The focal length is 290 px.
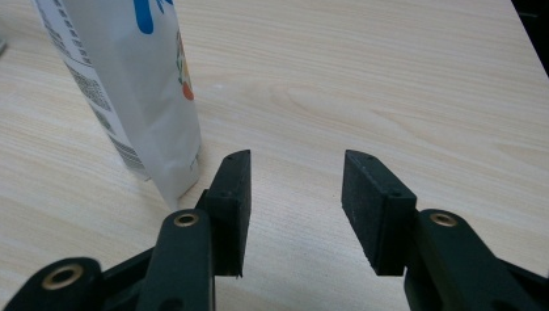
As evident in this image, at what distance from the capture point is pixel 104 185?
0.169 metres

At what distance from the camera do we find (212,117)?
21.0cm

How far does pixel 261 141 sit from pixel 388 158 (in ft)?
0.285

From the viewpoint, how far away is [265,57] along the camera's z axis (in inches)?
10.21

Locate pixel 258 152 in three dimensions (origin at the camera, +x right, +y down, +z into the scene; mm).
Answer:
(-10, -2, 190)

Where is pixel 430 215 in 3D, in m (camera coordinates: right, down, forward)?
(0.038, 0.015, 0.070)

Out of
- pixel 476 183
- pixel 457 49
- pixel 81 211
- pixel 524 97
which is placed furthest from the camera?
pixel 457 49

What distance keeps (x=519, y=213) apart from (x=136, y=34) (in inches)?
8.60

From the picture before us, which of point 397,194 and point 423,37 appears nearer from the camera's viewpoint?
point 397,194

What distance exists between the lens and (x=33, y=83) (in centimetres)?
22.5

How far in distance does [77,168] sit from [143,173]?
5.3cm

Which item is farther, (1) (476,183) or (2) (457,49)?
(2) (457,49)

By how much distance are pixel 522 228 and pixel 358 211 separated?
0.139 metres

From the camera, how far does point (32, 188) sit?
0.166m

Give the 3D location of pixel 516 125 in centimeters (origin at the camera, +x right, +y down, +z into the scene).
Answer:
(18.5, -2.3, 21.6)

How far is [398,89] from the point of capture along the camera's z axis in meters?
0.237

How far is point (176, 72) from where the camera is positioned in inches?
4.71

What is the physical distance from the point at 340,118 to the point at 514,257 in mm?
130

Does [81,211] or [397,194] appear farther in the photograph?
[81,211]

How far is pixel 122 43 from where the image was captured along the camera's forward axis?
0.091 metres

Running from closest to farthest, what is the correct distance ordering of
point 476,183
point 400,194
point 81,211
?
point 400,194, point 81,211, point 476,183

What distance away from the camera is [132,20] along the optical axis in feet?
0.298

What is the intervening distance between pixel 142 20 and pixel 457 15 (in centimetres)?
37.6
